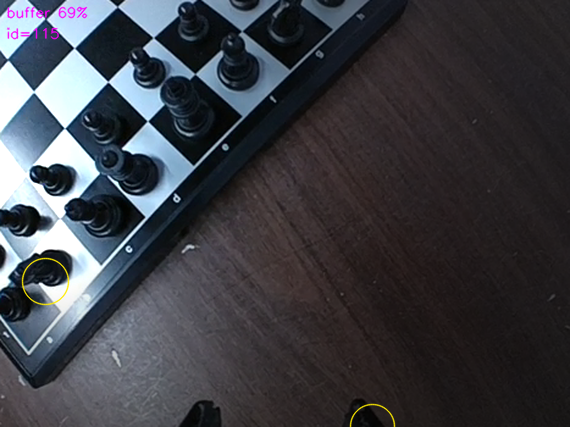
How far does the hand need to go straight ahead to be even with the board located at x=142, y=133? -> The board located at x=142, y=133: 11.8 centimeters.
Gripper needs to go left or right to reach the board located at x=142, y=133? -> The board located at x=142, y=133? left.
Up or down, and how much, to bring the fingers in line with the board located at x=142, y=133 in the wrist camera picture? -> Just 4.0 centimeters up.
